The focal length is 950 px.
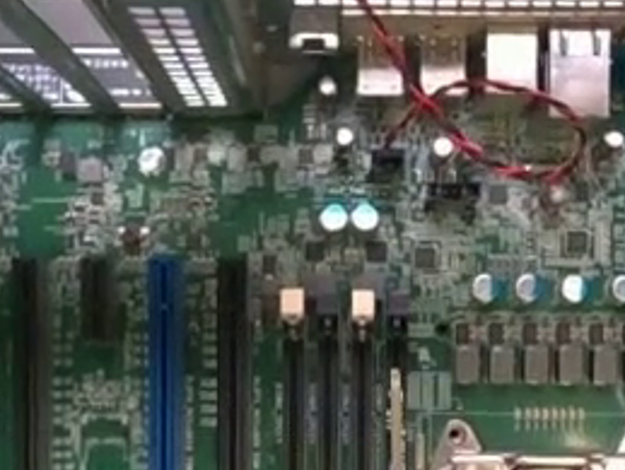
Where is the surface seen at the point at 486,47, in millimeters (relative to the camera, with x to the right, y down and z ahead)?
(49, -52, 275)

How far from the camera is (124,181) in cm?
29.6

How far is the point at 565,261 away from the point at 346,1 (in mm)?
102

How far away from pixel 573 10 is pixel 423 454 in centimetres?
13.2

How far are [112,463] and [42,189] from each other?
0.285ft

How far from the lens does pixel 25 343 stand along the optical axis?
28.7cm

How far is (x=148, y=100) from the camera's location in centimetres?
28.2

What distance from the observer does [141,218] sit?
295 mm

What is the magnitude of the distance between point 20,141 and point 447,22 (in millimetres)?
132

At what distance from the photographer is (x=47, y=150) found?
0.298 metres

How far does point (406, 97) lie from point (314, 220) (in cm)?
4.5

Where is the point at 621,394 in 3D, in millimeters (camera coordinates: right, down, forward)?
(95, 49, 285)

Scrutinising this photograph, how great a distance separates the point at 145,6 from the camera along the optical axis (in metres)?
0.202

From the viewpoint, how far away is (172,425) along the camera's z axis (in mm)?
280

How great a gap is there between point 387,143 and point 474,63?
0.041 meters

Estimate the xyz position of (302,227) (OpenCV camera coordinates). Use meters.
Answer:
(-0.003, -0.001, 0.294)

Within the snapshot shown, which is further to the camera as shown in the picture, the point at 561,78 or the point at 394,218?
the point at 394,218

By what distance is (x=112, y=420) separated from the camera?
288mm

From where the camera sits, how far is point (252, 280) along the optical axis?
0.957 ft
